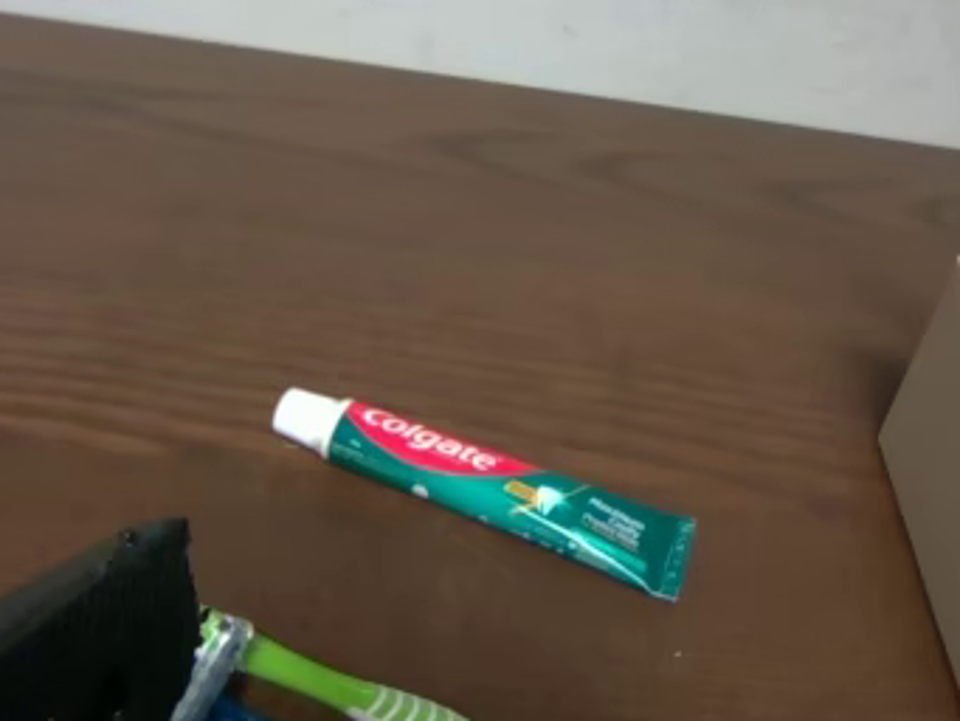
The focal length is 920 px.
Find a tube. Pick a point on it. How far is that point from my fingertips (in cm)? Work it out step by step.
Where the fingertips would meet: pixel (606, 559), depth ~ 9.5 cm
Tube: pixel (623, 539), depth ~ 29.6 cm
Ahead = object depth - fingertip depth = 29.6 - 9.5 = 20.1 cm
Right of the fingertips ~ 0.3 cm
Down from the fingertips ~ 6.5 cm
Straight-line distance = sqrt(ahead**2 + right**2 + down**2) = sqrt(20.1**2 + 0.3**2 + 6.5**2) = 21.1 cm
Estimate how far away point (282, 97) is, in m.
0.536
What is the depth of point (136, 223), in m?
0.409
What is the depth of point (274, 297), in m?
0.385
